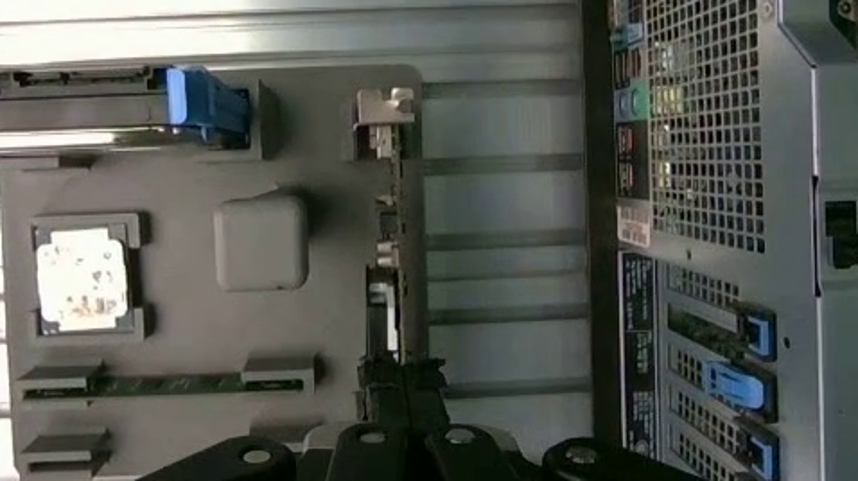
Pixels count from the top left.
Query: For my lab report, what is the width of the plain grey block? Report lengths in inches. A rough figure will do. Reply in plain English.
Result: Probably around 1 in.
Query: Which of these two is further from the camera: the silver bracket, the gpu? Reply in plain English.
Result: The gpu is further.
